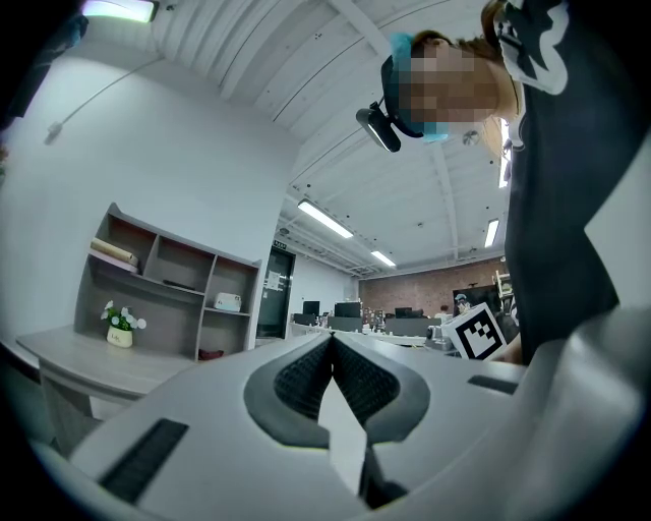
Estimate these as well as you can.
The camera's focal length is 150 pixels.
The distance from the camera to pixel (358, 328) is 2.65 meters.
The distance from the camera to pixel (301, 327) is 3.54 meters.
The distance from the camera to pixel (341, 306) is 3.14 meters.
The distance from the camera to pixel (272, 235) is 1.17 meters.
